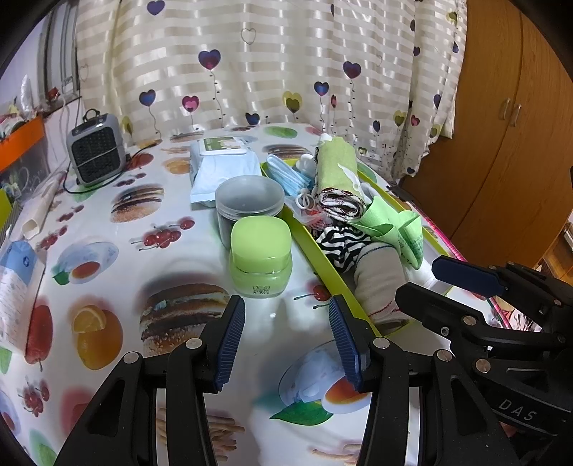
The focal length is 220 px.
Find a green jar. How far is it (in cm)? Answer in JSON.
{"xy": [259, 257], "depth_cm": 15.7}
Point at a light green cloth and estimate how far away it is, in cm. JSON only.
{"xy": [380, 219], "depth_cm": 19.7}
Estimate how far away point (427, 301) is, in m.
0.096
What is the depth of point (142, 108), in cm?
40.2
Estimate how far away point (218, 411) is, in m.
0.123
